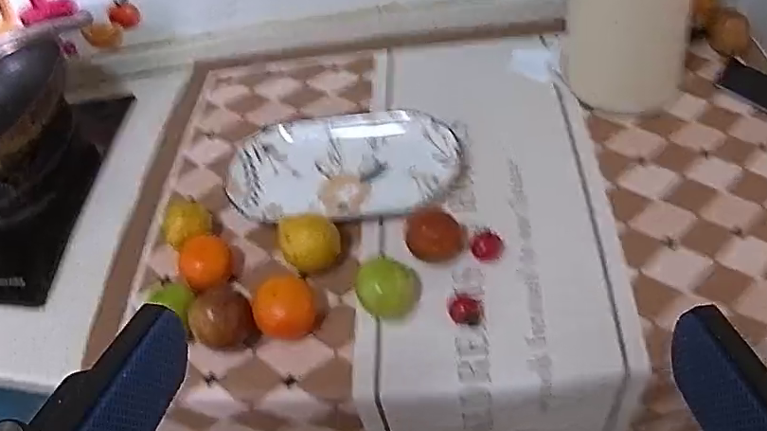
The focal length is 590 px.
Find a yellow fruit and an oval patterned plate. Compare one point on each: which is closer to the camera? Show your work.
Yellow fruit: at (307, 242), depth ≈ 56.6 cm
Oval patterned plate: at (347, 161), depth ≈ 69.6 cm
Comparison: 56.6 < 69.6
Closer: yellow fruit
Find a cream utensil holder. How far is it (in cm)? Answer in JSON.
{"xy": [627, 27], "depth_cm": 63.0}
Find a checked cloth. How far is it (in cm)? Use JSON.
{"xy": [717, 181], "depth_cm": 61.7}
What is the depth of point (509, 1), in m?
0.862
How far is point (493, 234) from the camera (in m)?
0.581
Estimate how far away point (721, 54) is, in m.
0.779
